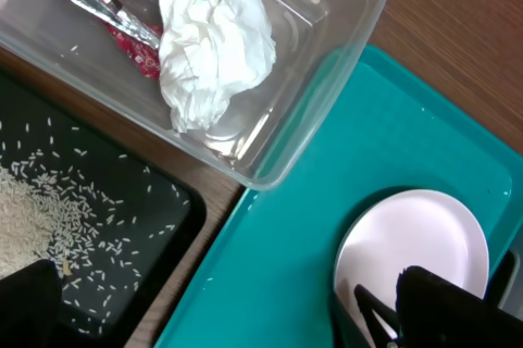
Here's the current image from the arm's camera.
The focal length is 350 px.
Camera frame vertical offset sign from the gripper axis for the white tissue = up
lateral gap from the gripper to the white tissue (metres; count right as positive) = -0.010
lateral correction for the teal tray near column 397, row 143 = right
TCP to the white tissue along tool axis (metres) = 0.233
depth reading for the teal tray (metres) = 0.385
